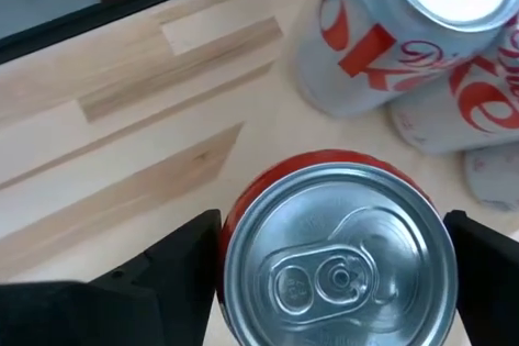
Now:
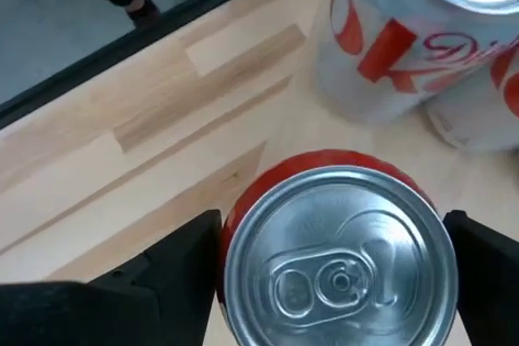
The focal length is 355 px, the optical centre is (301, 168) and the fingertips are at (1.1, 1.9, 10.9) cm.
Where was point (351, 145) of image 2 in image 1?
[323, 136]
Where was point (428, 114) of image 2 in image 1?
[391, 112]
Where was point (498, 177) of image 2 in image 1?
[446, 176]
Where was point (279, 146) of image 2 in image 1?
[253, 131]
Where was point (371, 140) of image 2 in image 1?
[339, 132]
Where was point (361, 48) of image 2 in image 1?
[345, 46]
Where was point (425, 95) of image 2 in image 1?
[394, 93]
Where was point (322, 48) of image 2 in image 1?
[305, 42]
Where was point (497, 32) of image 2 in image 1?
[459, 46]
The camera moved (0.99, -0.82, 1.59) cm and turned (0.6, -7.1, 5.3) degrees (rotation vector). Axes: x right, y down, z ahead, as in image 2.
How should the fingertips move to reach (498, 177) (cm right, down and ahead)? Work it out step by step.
Match in image 1: (446, 176)
Lens distortion: small
With the camera's turn undone = (446, 176) rotated by (-0.6, 7.1, -5.3) degrees = (501, 164)
Shift in y = 164 - 177 = -13 px
Pixels from centre = 164 - 168 = -4 px
Depth = (focal length * move down - pixels from centre * move ahead) / shift = (355 * (-0.82) - (-4) * 1.59) / (-13) = (-291.1 - (-6.36)) / (-13) = -284.74 / (-13) = 21.9 cm
Right of the camera: about 12.3 cm
Down from the camera: about 0.6 cm
From the fingertips = (right, down, depth) - fingertips = (12.3, 0.6, 21.9) - (1.1, 1.9, 10.9) = (11.2, -1.3, 11.0) cm
Is that point where the fingertips would close? no
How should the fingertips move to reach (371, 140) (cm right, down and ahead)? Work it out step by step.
Match in image 1: (339, 132)
Lens distortion: small, but there's too little parallax to triangulate reliably
Estimated depth: about 21.0 cm
Right of the camera = (x - centre x) * depth / focal length = (371 - 301) * 21.0 / 355 = 4.1 cm
Down from the camera = (y - centre y) * depth / focal length = (140 - 168) * 21.0 / 355 = -1.7 cm
From the fingertips = (right, down, depth) - fingertips = (4.1, -1.7, 21.0) - (1.1, 1.9, 10.9) = (3.0, -3.6, 10.1) cm
Is that point where the fingertips would close? no
